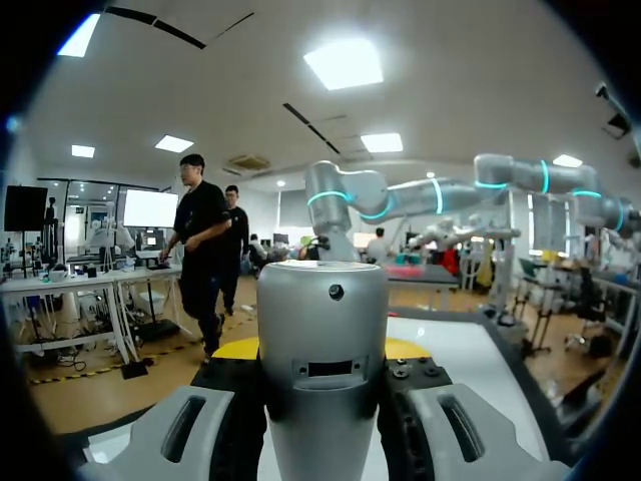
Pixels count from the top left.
The camera sees the probe located at x=324, y=341 at a depth of 0.07 meters.
Comparing how far the surface at x=336, y=278 and the surface at x=263, y=171 are from the camera, the farther is the surface at x=263, y=171.
The photo places the surface at x=217, y=109 at a depth of 1.99 meters.
